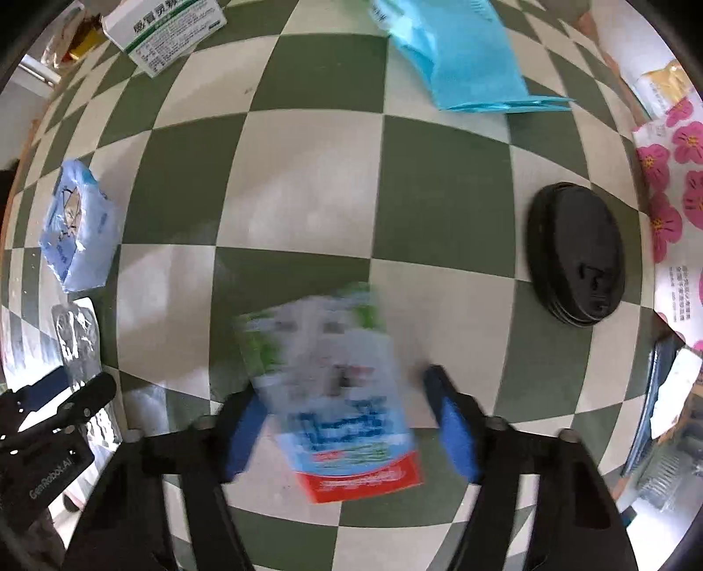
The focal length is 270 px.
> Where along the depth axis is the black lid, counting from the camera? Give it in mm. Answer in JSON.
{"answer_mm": 92}
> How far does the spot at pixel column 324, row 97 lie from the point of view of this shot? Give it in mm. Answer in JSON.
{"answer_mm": 104}
